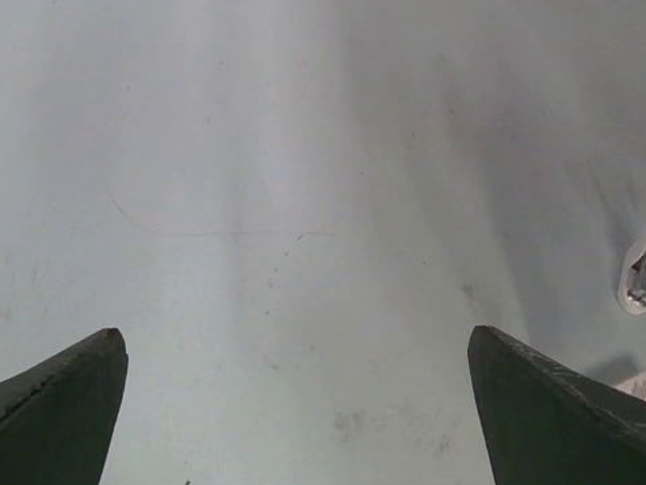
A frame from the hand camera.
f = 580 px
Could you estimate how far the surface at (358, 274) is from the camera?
About 43.8 cm
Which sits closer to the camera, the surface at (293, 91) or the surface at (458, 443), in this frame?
The surface at (458, 443)
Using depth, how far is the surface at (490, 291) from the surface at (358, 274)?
About 10.9 cm
